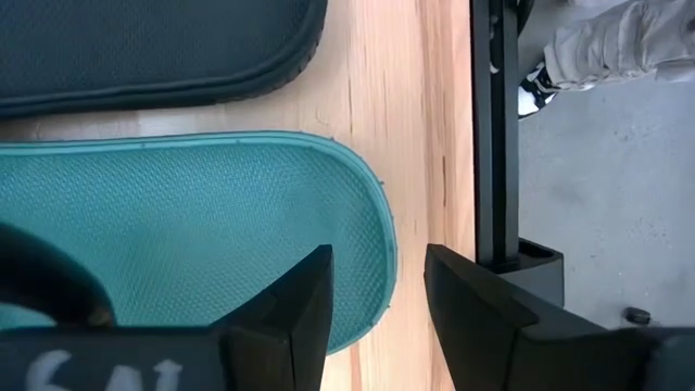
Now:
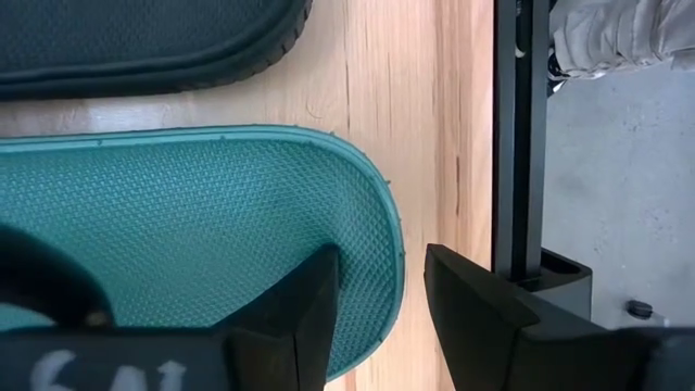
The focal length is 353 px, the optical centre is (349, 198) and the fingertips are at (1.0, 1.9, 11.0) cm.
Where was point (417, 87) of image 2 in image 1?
[408, 98]
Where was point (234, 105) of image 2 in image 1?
[256, 115]
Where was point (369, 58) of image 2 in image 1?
[368, 74]
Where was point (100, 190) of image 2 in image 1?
[136, 185]
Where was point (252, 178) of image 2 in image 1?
[263, 176]
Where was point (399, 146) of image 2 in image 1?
[393, 147]
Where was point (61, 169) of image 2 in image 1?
[106, 167]
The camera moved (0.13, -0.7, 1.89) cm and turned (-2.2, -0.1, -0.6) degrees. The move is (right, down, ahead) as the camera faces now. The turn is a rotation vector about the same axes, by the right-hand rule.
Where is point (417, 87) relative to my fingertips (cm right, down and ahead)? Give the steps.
In image 1: (408, 98)
Lens distortion: small
Corrected for the turn = (408, 98) rotated by (2.2, 0.1, 0.6) degrees = (410, 84)
Shift in x = 410 - 417 = -7 px, too small to triangulate
Depth ≈ 9.8 cm
Right of the camera = (x - centre x) · depth / focal length = (417 - 349) · 9.8 / 353 = 1.9 cm
Down from the camera = (y - centre y) · depth / focal length = (87 - 198) · 9.8 / 353 = -3.1 cm
Offset = (right, down, depth) - fingertips = (1.9, -3.1, 9.8) - (1.0, 1.9, 11.0) = (0.9, -5.0, -1.2) cm
Between the fingers? no
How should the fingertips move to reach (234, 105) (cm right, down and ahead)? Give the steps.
In image 1: (256, 115)
Lens distortion: small
Corrected for the turn = (256, 115) rotated by (2.2, 0.1, 0.6) degrees = (257, 100)
Shift in x = 257 - 234 = 23 px
Pixels from centre = 257 - 349 = -92 px
Depth = (focal length · move right - pixels from centre · move ahead) / shift = (353 · 0.13 - (-92) · 1.89) / 23 = (45.89 - (-173.88)) / 23 = 219.77 / 23 = 9.6 cm
Right of the camera = (x - centre x) · depth / focal length = (234 - 349) · 9.6 / 353 = -3.1 cm
Down from the camera = (y - centre y) · depth / focal length = (105 - 198) · 9.6 / 353 = -2.5 cm
Offset = (right, down, depth) - fingertips = (-3.1, -2.5, 9.6) - (1.0, 1.9, 11.0) = (-4.1, -4.4, -1.4) cm
Between the fingers? no
